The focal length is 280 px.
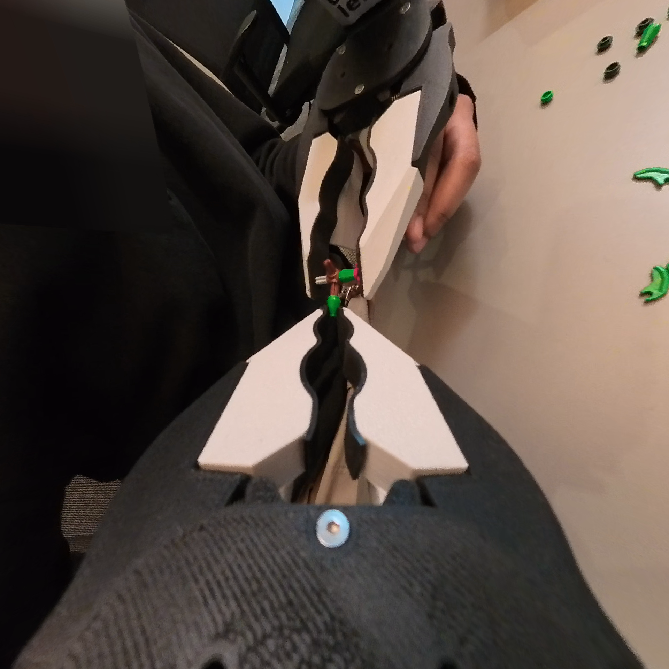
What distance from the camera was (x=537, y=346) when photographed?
0.553 feet

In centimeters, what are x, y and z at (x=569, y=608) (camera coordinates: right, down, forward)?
(3.7, 4.3, 4.4)

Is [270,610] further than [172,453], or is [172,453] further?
[172,453]

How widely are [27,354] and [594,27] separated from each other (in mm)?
433

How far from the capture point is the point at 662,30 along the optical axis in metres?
0.172

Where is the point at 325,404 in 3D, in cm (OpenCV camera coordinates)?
(-0.9, 6.7, 26.6)

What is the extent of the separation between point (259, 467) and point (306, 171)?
6.78 inches

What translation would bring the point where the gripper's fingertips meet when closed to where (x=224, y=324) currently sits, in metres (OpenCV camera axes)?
(-0.098, 0.006, 0.096)

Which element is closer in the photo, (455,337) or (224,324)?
(455,337)

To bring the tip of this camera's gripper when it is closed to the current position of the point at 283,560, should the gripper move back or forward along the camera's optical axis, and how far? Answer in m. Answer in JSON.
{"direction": "back", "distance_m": 0.107}

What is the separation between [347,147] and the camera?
0.164 m

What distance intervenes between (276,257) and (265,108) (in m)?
1.125

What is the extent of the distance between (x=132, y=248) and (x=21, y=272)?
0.189 ft

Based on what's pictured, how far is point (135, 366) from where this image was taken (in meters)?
0.203

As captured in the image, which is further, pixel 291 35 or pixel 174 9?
pixel 291 35

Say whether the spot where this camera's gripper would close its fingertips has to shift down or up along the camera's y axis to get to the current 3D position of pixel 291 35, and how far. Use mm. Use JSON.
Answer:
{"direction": "up", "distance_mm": 1192}

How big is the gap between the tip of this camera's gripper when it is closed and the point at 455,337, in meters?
0.103

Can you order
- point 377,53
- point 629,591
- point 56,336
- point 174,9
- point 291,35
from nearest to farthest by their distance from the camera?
1. point 629,591
2. point 377,53
3. point 56,336
4. point 174,9
5. point 291,35

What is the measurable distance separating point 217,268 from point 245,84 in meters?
1.114

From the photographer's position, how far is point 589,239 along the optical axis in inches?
6.56

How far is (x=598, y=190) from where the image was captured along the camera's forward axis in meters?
0.171

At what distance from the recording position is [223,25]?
0.927 meters

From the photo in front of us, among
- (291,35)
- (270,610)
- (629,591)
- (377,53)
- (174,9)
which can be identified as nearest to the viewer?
(270,610)

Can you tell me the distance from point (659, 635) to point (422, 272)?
8.74 inches

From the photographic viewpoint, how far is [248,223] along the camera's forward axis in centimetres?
25.0

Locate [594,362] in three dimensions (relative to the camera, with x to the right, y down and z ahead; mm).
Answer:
(138, 15, 149)

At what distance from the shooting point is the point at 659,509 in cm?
12.1
